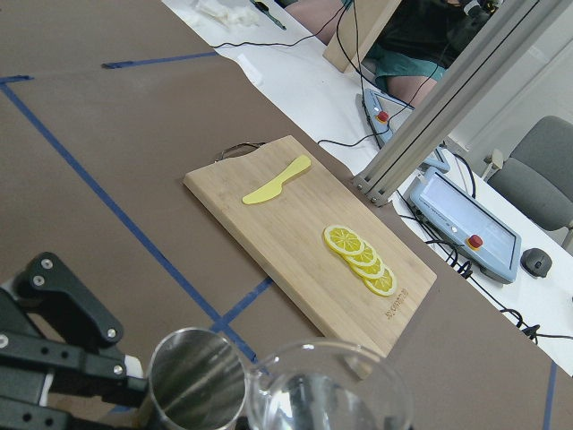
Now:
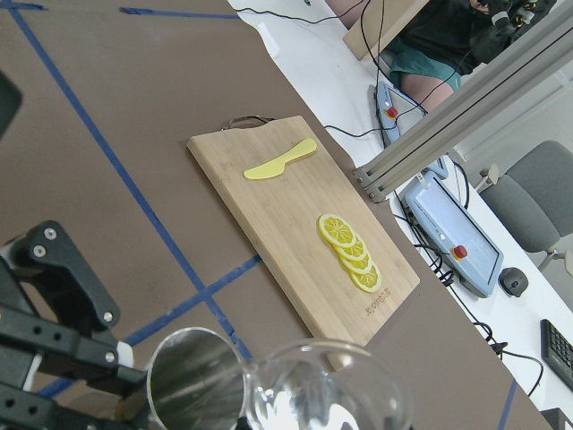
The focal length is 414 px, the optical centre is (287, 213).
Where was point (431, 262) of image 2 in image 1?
[447, 256]
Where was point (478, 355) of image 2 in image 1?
[511, 342]
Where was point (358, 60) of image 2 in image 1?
[341, 72]
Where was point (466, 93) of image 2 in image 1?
[448, 82]
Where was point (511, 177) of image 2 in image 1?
[517, 159]
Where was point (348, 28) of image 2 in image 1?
[326, 43]
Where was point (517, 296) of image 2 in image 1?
[543, 276]
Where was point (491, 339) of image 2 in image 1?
[523, 323]
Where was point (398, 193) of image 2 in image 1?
[403, 193]
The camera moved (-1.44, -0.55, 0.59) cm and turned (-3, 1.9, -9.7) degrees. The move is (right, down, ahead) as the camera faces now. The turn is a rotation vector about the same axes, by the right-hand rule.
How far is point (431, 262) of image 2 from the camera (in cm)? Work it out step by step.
In image 1: (447, 256)
Lens distortion: small
Without the rotation = (447, 256) rotated by (3, -1.9, 9.7) degrees = (423, 259)
Disparity in x = 423 − 431 = -8 px, too small to triangulate
Estimated depth ≈ 89.4 cm
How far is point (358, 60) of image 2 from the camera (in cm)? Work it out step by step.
In image 1: (341, 72)
Lens distortion: small
Without the rotation = (341, 72) rotated by (3, -1.9, 9.7) degrees = (353, 58)
Disparity in x = 353 − 358 = -5 px, too small to triangulate
Estimated depth ≈ 129.1 cm
